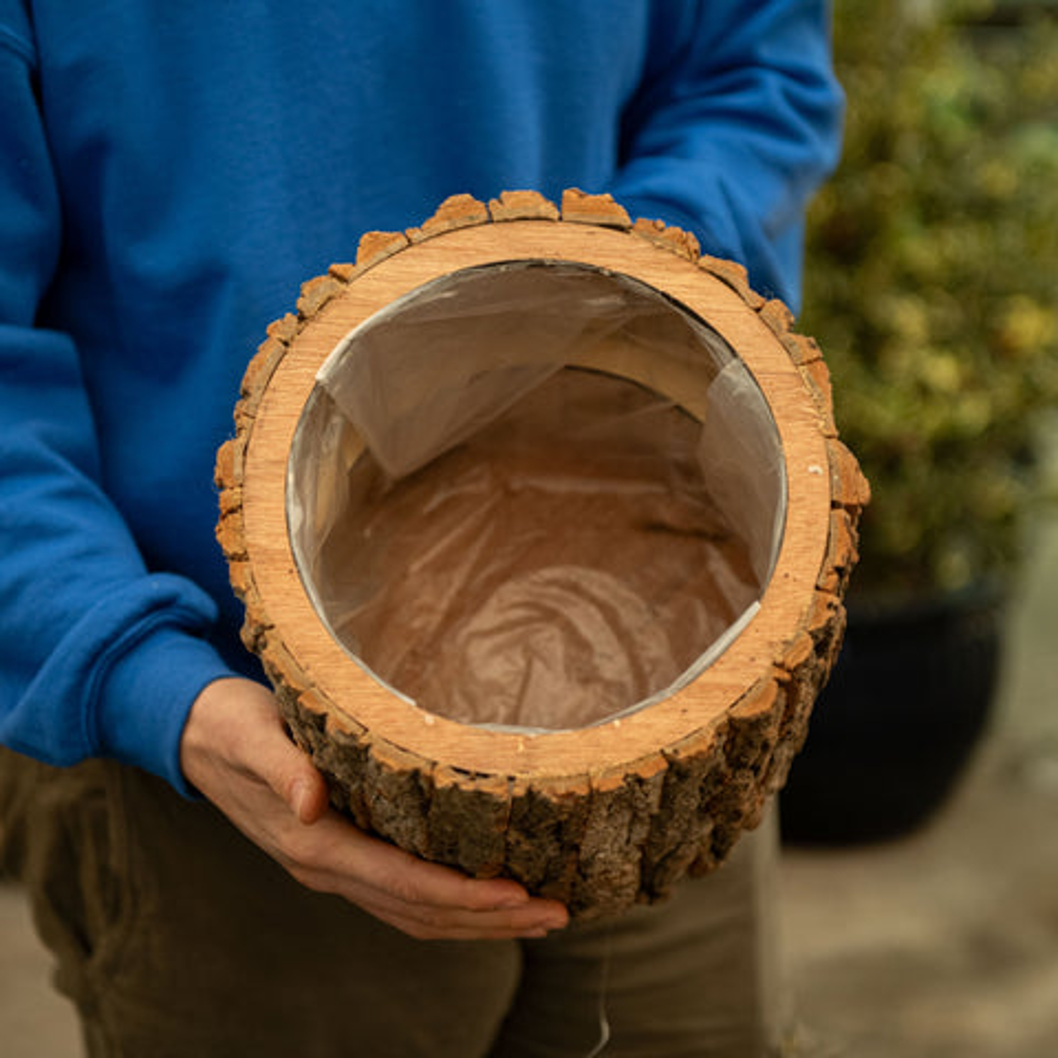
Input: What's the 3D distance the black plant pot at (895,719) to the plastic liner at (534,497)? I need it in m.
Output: 0.646 metres
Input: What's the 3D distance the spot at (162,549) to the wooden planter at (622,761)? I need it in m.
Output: 0.238 metres
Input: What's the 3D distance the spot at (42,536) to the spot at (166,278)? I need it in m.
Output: 0.111 metres
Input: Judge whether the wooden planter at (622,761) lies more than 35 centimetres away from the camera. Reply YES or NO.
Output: YES
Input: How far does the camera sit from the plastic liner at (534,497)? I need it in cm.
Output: 87.3 centimetres
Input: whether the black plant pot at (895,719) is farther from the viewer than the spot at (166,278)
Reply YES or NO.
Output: YES
